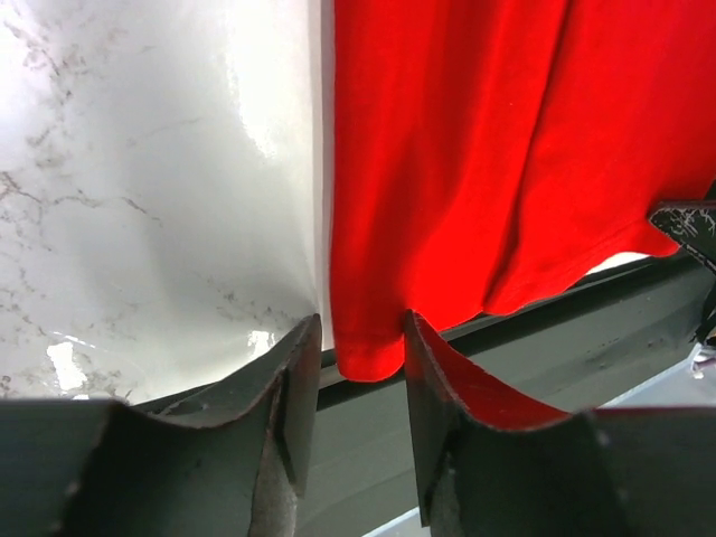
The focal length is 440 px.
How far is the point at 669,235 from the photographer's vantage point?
0.710ft

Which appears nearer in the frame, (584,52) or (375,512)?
(584,52)

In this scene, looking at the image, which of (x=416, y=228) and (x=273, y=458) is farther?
(x=416, y=228)

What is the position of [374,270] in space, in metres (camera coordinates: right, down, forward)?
(0.003, 0.000, 0.145)

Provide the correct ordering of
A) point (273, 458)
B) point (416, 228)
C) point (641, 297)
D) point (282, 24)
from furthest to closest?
point (641, 297), point (416, 228), point (282, 24), point (273, 458)

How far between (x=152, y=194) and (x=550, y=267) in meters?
0.16

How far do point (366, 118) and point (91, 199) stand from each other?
0.07m

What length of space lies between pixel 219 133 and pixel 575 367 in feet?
0.88

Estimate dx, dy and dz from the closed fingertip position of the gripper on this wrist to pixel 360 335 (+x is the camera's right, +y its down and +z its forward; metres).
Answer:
(0.000, 0.004, 0.007)

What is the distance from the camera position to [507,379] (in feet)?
0.80

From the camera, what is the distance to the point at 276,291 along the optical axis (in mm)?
135

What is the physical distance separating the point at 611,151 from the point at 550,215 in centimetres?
3.7

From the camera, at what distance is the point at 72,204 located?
9.5 cm

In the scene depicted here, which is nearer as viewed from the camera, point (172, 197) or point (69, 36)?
point (69, 36)

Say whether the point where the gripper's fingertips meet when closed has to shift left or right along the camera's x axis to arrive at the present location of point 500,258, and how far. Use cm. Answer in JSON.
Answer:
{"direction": "right", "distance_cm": 5.8}

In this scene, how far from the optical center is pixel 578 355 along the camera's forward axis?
0.907 feet

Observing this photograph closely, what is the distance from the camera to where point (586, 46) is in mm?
145

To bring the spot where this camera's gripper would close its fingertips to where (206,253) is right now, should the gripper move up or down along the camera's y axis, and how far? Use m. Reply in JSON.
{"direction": "up", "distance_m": 0.023}

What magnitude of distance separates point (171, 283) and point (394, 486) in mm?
179

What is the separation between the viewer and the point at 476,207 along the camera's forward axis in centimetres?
15.7

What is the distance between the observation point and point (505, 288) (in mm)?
186

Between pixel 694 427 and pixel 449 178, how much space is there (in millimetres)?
115

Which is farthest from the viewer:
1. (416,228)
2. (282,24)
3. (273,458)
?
(416,228)

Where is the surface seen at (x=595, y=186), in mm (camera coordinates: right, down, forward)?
(99, -36, 187)

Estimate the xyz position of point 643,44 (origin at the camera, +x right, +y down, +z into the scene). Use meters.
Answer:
(0.103, -0.083, 0.159)

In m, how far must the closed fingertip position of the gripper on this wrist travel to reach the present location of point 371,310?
0.007

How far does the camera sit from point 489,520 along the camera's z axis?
52 millimetres
